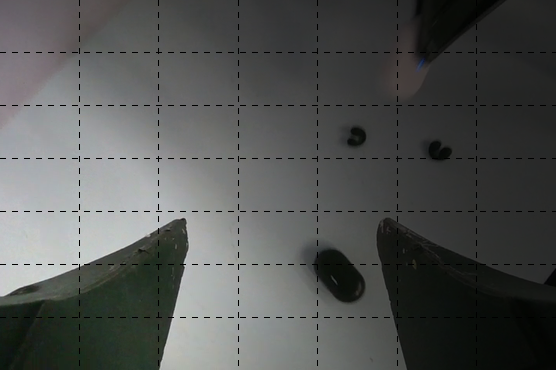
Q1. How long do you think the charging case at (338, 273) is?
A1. 0.067 meters.

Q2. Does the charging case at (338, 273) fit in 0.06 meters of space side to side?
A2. Yes.

